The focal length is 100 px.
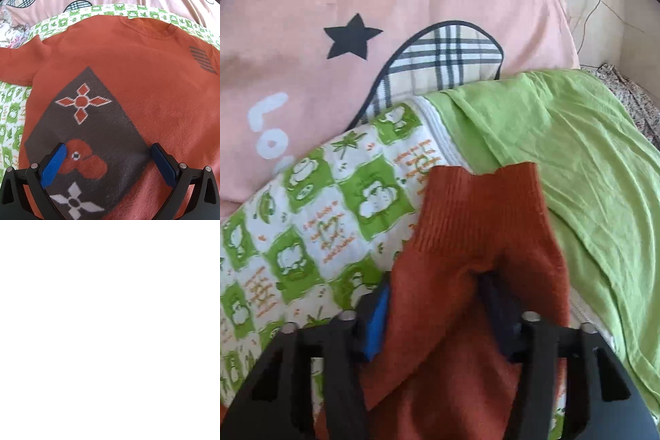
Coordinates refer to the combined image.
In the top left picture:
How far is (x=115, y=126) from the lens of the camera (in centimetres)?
11.7

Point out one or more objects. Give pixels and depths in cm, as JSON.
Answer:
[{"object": "orange sweater", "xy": [127, 71], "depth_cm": 14.3}]

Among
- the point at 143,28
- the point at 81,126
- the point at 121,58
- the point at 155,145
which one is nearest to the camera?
the point at 155,145

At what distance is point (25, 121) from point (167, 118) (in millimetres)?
205

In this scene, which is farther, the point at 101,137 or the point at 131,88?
the point at 131,88

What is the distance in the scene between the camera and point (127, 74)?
0.14m

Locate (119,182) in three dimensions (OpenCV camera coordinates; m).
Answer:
(0.010, 0.076, 0.091)

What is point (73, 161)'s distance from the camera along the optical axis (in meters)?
0.10

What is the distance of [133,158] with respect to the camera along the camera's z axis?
10.2 centimetres

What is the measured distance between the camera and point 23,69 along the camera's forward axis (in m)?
0.18

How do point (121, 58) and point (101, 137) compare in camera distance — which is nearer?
point (101, 137)

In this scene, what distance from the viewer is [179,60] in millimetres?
157

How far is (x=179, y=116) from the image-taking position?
116 millimetres

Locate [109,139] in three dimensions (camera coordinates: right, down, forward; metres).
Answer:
(-0.001, 0.033, 0.112)

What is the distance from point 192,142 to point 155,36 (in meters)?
0.23

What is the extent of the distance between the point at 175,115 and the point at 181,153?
4.9 cm

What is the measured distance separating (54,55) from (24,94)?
4.00 inches

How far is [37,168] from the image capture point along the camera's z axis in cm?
5.8
